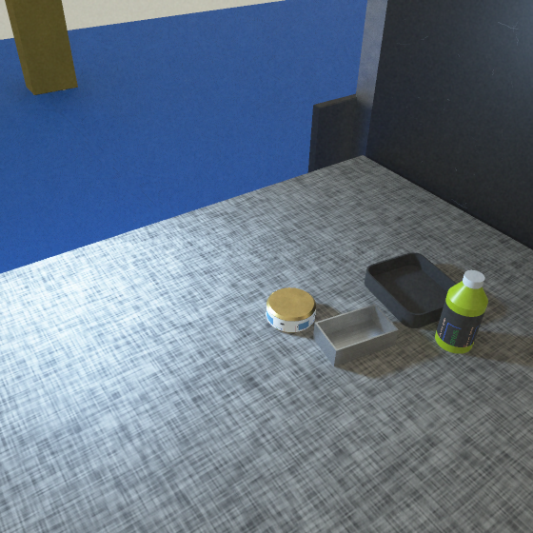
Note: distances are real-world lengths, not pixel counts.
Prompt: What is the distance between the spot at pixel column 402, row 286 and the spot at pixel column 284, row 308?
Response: 248 mm

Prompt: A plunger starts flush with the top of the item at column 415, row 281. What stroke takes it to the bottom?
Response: 28 mm

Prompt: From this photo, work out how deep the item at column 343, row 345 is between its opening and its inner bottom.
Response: 33 mm

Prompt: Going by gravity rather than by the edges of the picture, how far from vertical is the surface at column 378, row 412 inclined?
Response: 90 deg

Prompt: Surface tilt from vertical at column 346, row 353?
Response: 0 deg

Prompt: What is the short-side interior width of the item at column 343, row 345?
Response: 63 mm

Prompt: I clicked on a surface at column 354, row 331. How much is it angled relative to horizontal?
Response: 0 deg

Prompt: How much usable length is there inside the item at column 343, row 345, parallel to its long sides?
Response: 111 mm

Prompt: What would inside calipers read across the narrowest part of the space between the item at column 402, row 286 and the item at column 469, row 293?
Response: 17 mm

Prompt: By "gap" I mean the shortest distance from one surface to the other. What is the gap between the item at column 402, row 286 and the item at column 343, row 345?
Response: 41 mm

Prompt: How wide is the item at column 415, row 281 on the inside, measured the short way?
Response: 123 mm

